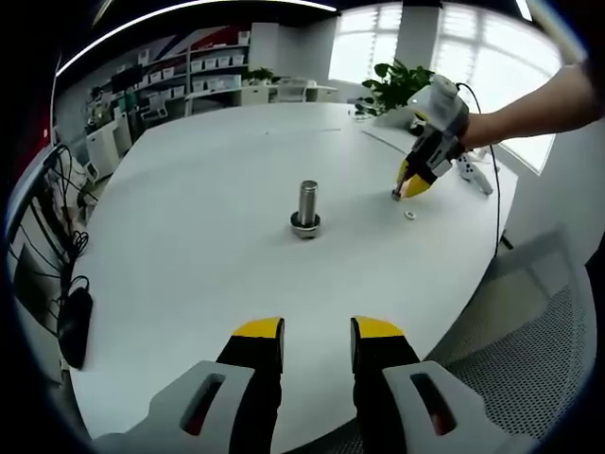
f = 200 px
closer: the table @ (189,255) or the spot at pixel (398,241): the table @ (189,255)
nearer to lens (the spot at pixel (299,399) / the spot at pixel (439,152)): the spot at pixel (299,399)
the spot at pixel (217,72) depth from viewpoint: 339 cm
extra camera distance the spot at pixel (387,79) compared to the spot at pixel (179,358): 58 cm
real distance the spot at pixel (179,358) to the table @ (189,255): 12 cm
